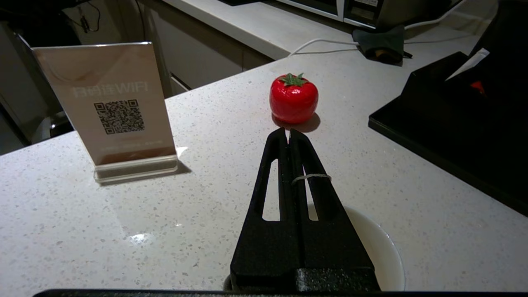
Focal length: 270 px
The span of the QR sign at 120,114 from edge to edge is 4.3 centimetres.
